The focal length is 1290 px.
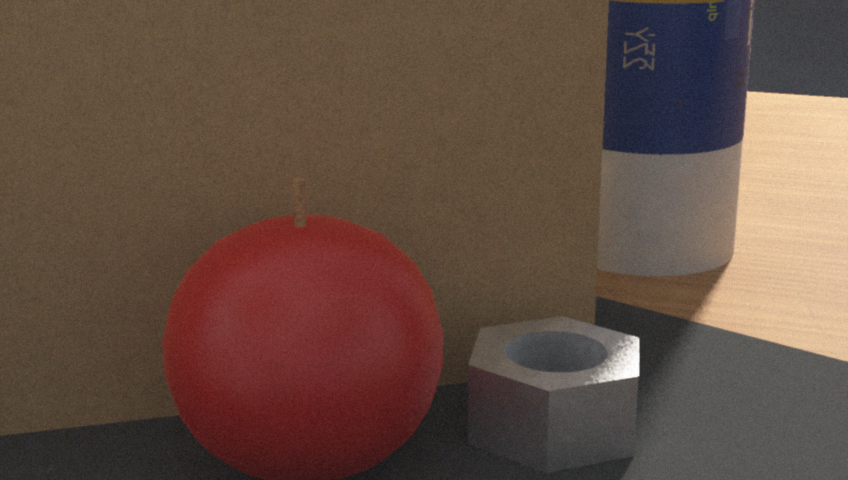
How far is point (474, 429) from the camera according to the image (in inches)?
11.79

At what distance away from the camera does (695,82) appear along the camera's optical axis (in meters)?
0.394

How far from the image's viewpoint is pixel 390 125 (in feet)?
1.011

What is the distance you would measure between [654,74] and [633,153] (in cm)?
2.6

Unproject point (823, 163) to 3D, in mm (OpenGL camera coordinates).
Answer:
(168, 32, -542)

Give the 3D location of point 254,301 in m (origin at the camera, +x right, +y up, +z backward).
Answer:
(-0.034, -0.012, -0.259)

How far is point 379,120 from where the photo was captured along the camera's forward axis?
1.007 ft

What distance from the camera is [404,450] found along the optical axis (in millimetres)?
300

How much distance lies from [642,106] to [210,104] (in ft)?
0.504

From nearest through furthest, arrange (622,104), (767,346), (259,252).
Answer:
(259,252) → (767,346) → (622,104)

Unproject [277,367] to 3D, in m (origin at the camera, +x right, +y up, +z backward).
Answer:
(-0.029, -0.025, -0.256)

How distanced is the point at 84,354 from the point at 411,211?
0.085 m

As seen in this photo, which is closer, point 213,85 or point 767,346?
point 213,85

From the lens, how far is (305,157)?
12.02 inches

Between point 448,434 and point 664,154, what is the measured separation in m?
0.136

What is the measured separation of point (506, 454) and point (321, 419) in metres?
0.055

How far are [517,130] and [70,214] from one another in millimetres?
108

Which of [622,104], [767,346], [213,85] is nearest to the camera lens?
[213,85]

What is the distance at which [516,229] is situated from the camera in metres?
0.325

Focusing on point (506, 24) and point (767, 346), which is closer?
point (506, 24)

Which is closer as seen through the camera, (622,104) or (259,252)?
(259,252)

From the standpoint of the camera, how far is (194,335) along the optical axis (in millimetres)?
263

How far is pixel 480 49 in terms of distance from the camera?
308 millimetres
